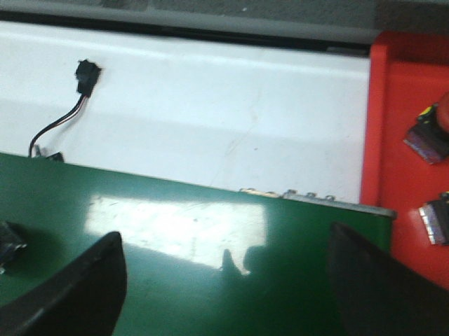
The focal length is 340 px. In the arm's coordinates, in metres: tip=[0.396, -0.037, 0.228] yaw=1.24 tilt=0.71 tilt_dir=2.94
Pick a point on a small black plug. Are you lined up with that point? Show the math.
Small black plug: at (88, 71)
Spot straight below the gripper: (251, 269)
Error right in the image ≈ -0.169 m
Error up in the image ≈ 0.208 m
Image right, in the arm's axes = (cos(yaw), sin(yaw)) = (cos(1.24), sin(1.24)) = (0.325, 0.946)
Image up, in the arm's axes = (-sin(yaw), cos(yaw)) = (-0.946, 0.325)
Move = error right * image right + error up * image up = -0.169 * (0.325, 0.946) + 0.208 * (-0.946, 0.325) = (-0.252, -0.092) m
New position = tip + move = (0.396, -0.037) + (-0.252, -0.092) = (0.144, -0.129) m
Length of the move = sqrt((-0.252)^2 + (-0.092)^2) = 0.268 m
Lined up (within 0.02 m)? 0.268 >= 0.02, so no
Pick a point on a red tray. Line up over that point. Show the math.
Red tray: at (409, 80)
Spot straight below the gripper: (251, 269)
Error right in the image ≈ 0.157 m
Error up in the image ≈ 0.176 m
Image right, in the arm's axes = (cos(yaw), sin(yaw)) = (cos(1.24), sin(1.24)) = (0.325, 0.946)
Image up, in the arm's axes = (-sin(yaw), cos(yaw)) = (-0.946, 0.325)
Move = error right * image right + error up * image up = 0.157 * (0.325, 0.946) + 0.176 * (-0.946, 0.325) = (-0.115, 0.206) m
New position = tip + move = (0.396, -0.037) + (-0.115, 0.206) = (0.281, 0.169) m
Length of the move = sqrt((-0.115)^2 + 0.206^2) = 0.236 m
Lined up before the move (within 0.02 m)? 0.236 >= 0.02, so no
